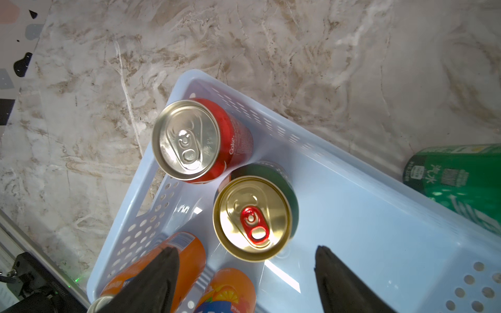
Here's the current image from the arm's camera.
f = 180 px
Q1. Relative to the fingertips, is the bright green can at column 454, row 174 or the orange can at column 228, row 296 nearer?
A1. The orange can.

Q2. What's the fingertip-to-target distance if the target is the red can at column 202, row 142?
A2. 75 millimeters.

